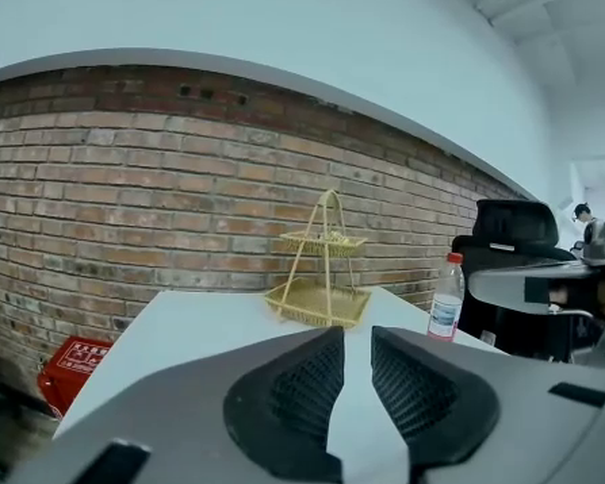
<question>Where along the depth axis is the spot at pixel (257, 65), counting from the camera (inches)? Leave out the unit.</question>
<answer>18.7</answer>
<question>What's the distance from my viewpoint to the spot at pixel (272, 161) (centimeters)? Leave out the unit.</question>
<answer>65.1</answer>
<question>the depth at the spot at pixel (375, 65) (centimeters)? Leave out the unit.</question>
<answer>53.8</answer>
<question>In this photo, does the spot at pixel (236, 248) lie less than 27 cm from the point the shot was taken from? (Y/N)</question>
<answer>N</answer>
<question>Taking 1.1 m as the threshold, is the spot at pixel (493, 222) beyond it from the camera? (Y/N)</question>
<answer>N</answer>
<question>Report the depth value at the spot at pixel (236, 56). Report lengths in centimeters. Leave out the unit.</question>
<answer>44.8</answer>
